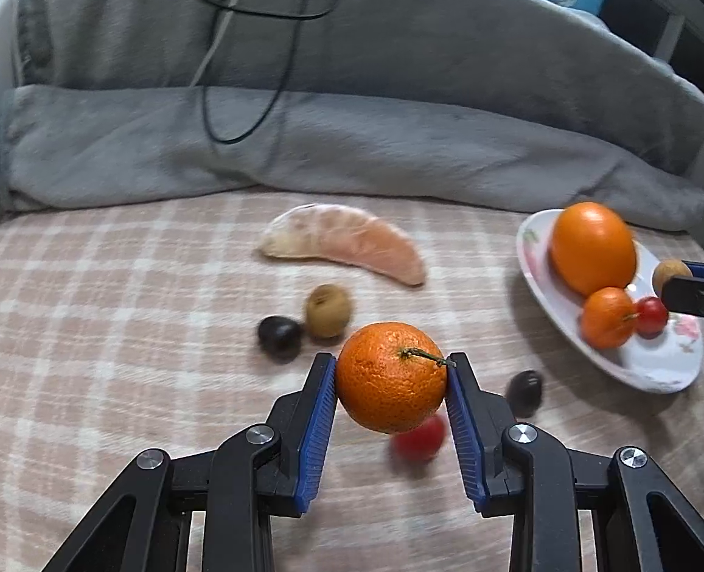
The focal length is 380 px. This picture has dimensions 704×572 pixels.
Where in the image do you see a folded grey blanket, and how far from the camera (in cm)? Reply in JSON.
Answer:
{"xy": [338, 105], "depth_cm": 26.7}

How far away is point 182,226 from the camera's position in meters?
0.245

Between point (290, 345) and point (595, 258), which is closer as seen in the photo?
point (290, 345)

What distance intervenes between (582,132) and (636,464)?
1.294 ft

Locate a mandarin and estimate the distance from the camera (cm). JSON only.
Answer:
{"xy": [390, 375], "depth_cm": 10.6}

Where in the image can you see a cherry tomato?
(420, 437)

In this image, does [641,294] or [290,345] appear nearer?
[290,345]

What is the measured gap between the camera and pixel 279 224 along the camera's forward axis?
0.235m

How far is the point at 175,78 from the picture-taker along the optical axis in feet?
0.837

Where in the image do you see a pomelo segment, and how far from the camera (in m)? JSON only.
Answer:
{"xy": [346, 242], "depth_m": 0.241}

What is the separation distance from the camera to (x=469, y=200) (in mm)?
314

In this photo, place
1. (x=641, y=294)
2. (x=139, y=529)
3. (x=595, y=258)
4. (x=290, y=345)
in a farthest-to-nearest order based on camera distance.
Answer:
(x=641, y=294)
(x=595, y=258)
(x=290, y=345)
(x=139, y=529)

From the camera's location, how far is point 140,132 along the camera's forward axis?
0.797ft

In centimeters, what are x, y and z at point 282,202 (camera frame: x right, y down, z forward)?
(-5.4, -6.3, 27.8)

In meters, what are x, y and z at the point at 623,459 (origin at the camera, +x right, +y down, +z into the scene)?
(0.059, 0.040, 0.061)

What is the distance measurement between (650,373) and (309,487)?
0.239 metres

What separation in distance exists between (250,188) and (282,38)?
126 millimetres

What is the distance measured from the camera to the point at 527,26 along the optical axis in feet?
0.804

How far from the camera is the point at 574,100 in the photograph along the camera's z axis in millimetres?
301

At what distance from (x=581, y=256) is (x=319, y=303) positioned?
177 mm

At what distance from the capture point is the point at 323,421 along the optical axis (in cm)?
9.9
